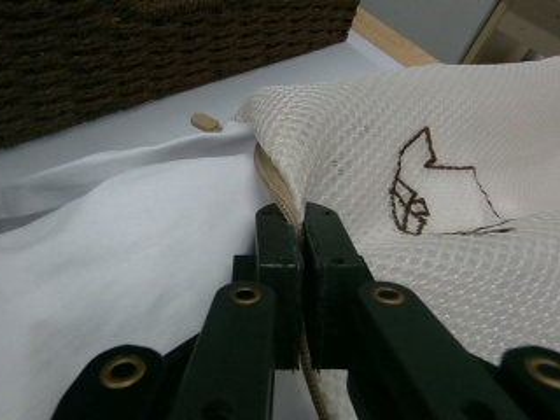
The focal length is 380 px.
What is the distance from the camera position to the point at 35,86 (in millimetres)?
215

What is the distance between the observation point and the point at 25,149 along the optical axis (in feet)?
0.763

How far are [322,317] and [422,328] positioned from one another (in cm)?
2.2

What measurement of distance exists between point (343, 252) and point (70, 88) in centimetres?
22.4

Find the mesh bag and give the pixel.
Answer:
[457, 210]

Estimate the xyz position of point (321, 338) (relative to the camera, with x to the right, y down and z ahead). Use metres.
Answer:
(0.008, 0.027, 0.079)

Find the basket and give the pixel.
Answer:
(107, 60)

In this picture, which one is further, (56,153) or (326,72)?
(326,72)

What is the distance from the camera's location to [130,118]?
0.267m

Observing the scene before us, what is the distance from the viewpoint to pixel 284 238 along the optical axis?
0.090 meters

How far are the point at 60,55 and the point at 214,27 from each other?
108 mm

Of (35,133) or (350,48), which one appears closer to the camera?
(35,133)

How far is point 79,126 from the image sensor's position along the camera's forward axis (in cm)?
25.3

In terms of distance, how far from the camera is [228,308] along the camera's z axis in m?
0.066

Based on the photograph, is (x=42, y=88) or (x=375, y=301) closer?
(x=375, y=301)

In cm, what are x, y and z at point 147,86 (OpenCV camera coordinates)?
(-9.5, -8.9, 26.8)

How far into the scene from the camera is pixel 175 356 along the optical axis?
0.210 feet

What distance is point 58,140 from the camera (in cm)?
24.2

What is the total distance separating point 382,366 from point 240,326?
0.076 feet
